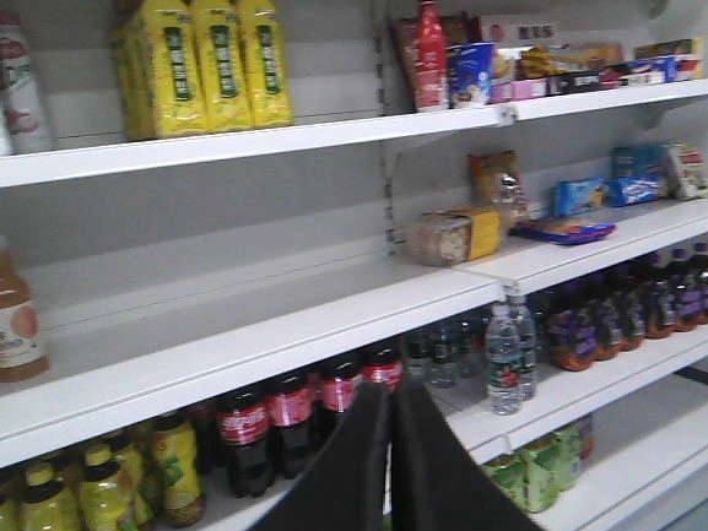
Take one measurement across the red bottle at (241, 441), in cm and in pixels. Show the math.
Real size ≈ 6.5 cm
Opposite edges: (225, 444), (266, 438)
Apparent size = √((266 - 225)² + (444 - 438)²) = 41 px
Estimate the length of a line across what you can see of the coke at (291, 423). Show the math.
Real size ≈ 6.3 cm
Opposite edges: (271, 425), (309, 422)
Apparent size = √((309 - 271)² + (425 - 422)²) = 38 px
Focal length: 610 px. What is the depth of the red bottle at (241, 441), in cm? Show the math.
Depth = focal length · real size / apparent size = 610 · 6.5 / 41 = 96.7 cm
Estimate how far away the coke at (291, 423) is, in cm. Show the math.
Depth = focal length · real size / apparent size = 610 · 6.3 / 38 = 101.1 cm
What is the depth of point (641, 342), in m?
1.454
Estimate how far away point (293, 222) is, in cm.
118.0
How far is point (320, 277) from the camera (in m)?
1.180
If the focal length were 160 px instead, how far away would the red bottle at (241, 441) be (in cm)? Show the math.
Depth = focal length · real size / apparent size = 160 · 6.5 / 41 = 25.4 cm
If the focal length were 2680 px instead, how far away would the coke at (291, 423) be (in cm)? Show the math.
Depth = focal length · real size / apparent size = 2680 · 6.3 / 38 = 444.3 cm
